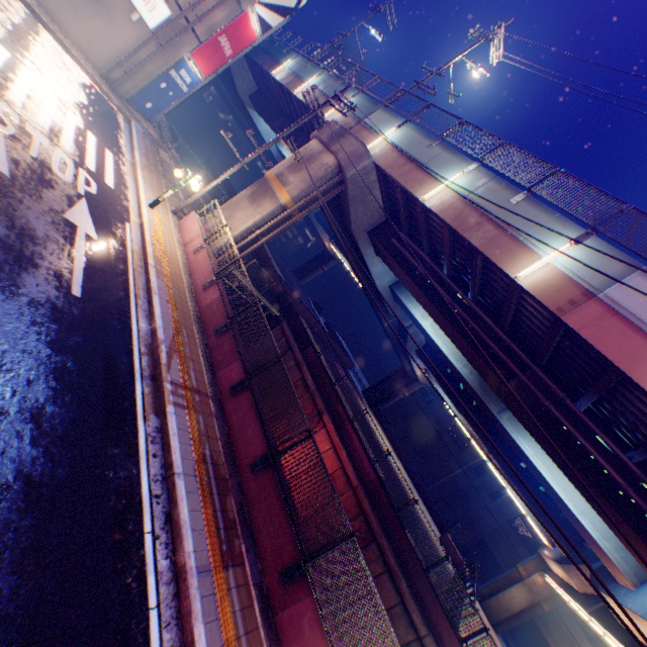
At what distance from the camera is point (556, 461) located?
37.7 ft

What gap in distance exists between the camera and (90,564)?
436 centimetres

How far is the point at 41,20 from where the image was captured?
589 inches

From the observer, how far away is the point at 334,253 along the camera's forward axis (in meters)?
53.8

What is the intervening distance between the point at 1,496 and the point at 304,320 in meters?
29.4

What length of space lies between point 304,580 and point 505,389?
9.39m

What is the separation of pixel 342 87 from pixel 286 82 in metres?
6.01

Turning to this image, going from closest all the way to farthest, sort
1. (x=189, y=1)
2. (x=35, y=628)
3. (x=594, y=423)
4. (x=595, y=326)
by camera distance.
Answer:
(x=35, y=628)
(x=595, y=326)
(x=594, y=423)
(x=189, y=1)

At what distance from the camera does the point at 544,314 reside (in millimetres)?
10031

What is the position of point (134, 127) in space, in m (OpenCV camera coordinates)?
(-10.65, -11.04, 18.27)

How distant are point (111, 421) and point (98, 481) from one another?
45.9 inches

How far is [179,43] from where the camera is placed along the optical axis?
1855 cm

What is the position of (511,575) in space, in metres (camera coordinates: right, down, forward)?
(16.72, 22.49, 28.84)

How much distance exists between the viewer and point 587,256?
9.42m

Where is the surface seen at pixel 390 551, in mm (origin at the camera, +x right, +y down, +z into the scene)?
(3068, 10405, 14766)

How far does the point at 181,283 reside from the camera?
11.7m

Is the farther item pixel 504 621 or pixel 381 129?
pixel 504 621

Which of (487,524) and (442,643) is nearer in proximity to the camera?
(442,643)

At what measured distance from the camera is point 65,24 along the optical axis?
53.8 ft

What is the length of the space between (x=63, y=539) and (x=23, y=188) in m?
7.61

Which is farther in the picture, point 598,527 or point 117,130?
point 117,130

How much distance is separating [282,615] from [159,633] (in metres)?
2.64

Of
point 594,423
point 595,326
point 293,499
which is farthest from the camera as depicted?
point 594,423
